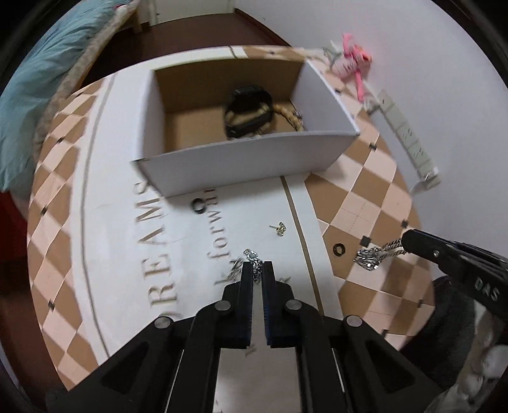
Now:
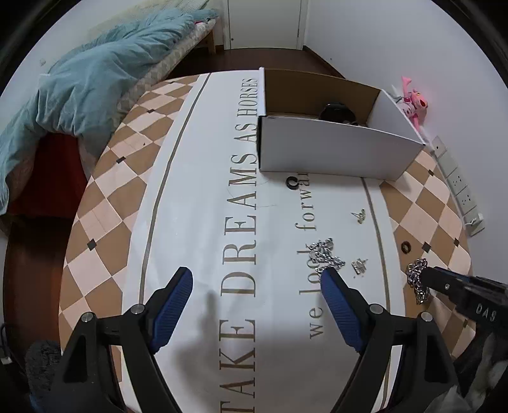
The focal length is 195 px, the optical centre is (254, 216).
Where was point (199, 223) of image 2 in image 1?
[121, 271]
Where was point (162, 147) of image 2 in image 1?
[74, 188]
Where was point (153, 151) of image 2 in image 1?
[67, 195]
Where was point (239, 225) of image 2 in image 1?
[154, 266]
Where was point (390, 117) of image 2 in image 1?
[317, 95]
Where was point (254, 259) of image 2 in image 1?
[176, 298]
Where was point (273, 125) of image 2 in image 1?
[155, 164]
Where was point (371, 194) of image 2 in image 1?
[293, 196]
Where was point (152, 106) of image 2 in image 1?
[61, 134]
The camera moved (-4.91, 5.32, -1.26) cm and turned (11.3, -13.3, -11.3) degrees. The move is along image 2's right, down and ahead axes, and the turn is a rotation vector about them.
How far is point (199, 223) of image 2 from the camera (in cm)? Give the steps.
In image 1: (121, 271)
Lens distortion: too large to triangulate
Depth by eye ≈ 17.3 cm
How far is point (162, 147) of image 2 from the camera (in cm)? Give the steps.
In image 1: (74, 188)
Lens distortion: too large to triangulate
Depth by eye ≈ 22.0 cm
